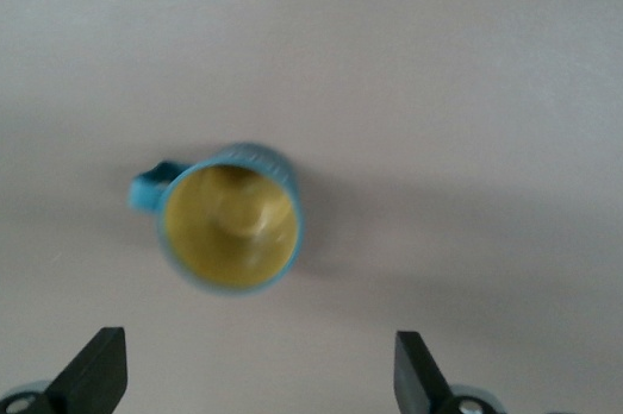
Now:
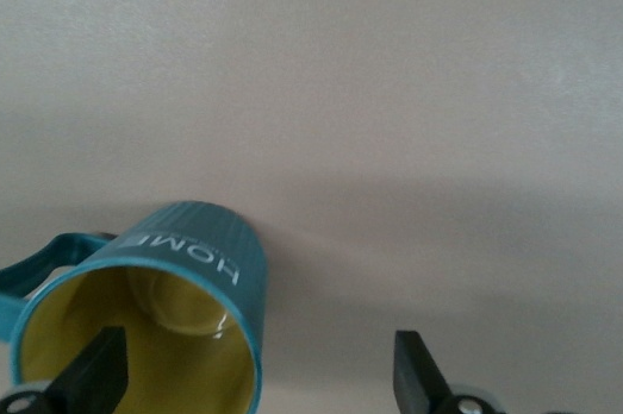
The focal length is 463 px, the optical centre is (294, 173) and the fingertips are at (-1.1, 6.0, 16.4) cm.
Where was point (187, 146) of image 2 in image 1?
[244, 104]
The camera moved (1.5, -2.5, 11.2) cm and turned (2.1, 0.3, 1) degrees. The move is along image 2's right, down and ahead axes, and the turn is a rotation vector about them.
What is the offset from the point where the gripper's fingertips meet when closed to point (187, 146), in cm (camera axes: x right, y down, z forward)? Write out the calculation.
Same point in image 1: (244, 104)
Lens distortion: small
Without the rotation = (244, 104) rotated by (-2.1, -0.3, -1) degrees = (241, 122)
Shift in x = 241 - 187 = 54 px
Pixels from centre = 241 - 294 = -53 px
Depth = (focal length * move right - pixels from centre * move ahead) / shift = (463 * 1.5 - (-53) * 11.2) / 54 = (694.5 - (-593.6)) / 54 = 1288.1 / 54 = 23.9 cm
Right of the camera = (x - centre x) * depth / focal length = (187 - 294) * 23.9 / 463 = -5.5 cm
Down from the camera = (y - centre y) * depth / focal length = (146 - 173) * 23.9 / 463 = -1.4 cm
Offset = (right, down, depth) - fingertips = (-5.5, -1.4, 23.9) - (-1.1, 6.0, 16.4) = (-4.4, -7.4, 7.5) cm
If I closed now, would that point be between the fingertips? no
